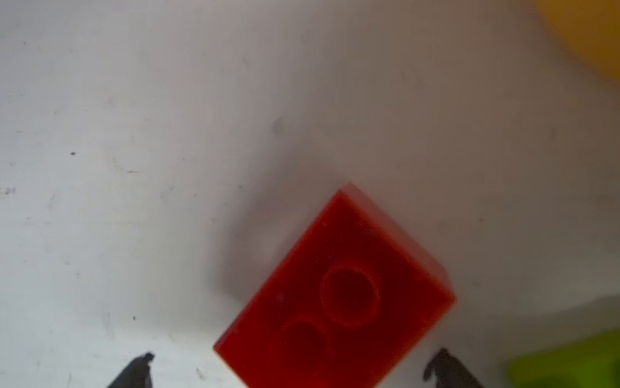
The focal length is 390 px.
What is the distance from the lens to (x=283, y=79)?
11.0cm

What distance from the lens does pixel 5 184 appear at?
13.6 centimetres

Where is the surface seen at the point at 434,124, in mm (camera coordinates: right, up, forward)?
(32, 17, 102)

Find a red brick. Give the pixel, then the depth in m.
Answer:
(334, 316), 0.092 m

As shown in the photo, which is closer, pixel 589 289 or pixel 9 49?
pixel 589 289

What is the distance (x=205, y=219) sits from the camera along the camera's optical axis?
0.120 metres

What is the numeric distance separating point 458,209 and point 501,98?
0.028m

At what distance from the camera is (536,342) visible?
10.4cm

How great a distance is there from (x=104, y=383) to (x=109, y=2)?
116 millimetres

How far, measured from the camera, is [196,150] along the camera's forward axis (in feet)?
0.387

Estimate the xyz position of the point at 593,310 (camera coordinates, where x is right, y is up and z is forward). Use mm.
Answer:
(67, -25, 100)

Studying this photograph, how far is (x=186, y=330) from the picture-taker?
0.414 ft

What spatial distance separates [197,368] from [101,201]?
5.8 centimetres

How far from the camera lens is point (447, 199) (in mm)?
104

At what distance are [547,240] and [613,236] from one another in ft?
0.045

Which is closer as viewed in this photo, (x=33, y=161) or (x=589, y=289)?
(x=589, y=289)

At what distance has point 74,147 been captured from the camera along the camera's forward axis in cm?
12.8
